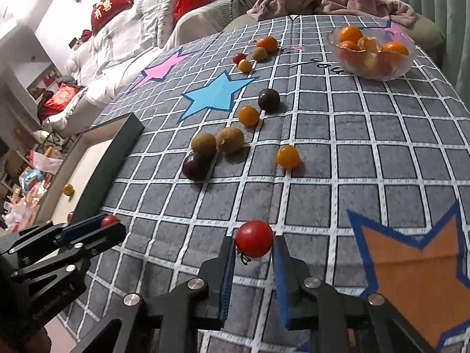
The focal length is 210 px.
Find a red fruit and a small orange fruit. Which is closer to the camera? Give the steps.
Red fruit: pixel (254, 236), depth ~ 11.5 cm
Small orange fruit: pixel (350, 33), depth ~ 21.4 cm
Depths: 11.5 < 21.4
Answer: red fruit
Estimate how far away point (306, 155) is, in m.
0.18
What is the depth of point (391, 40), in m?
0.20
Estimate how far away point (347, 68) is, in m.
0.23
